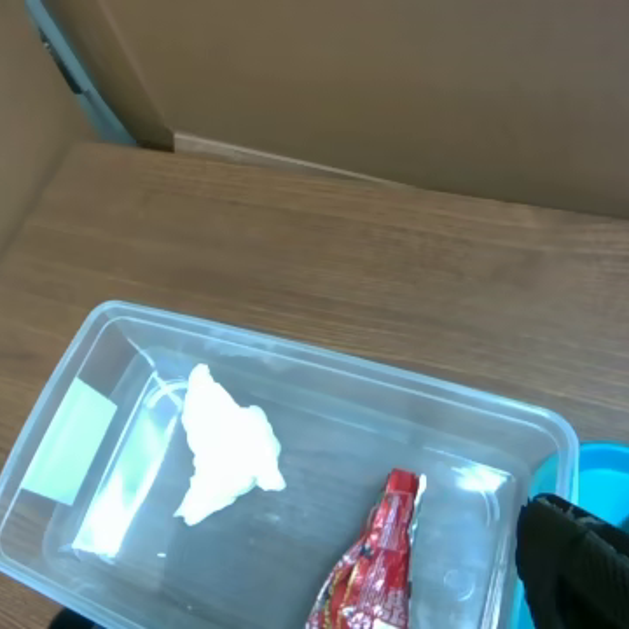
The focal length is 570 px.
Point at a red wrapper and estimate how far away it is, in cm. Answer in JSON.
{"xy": [376, 559], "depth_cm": 35.2}
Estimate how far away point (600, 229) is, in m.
0.458
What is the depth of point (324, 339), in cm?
47.3
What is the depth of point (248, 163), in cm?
63.4
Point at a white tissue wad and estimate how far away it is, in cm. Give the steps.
Position in the image: (221, 458)
Edges: (187, 444), (279, 450)
Span in pixels = sqrt((279 - 187)**2 + (450 - 444)**2) = 92 px
Physical span ~ 6.5 cm
Distance = focal length * physical span / span in pixels = 570 * 6.5 / 92 = 40.3 cm
